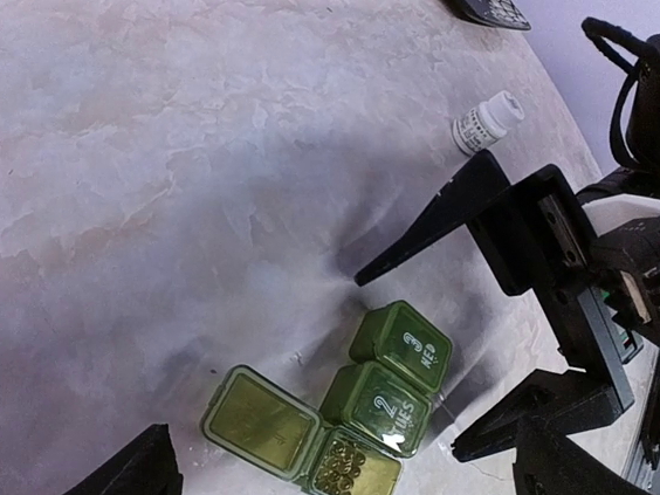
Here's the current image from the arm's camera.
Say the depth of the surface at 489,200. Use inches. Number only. 6.4
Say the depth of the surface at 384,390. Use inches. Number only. 6.1
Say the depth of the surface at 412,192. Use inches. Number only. 9.5
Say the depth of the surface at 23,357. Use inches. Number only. 4.3
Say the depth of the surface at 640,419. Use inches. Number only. 14.2
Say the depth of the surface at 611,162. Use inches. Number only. 21.6
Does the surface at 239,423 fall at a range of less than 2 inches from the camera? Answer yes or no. no
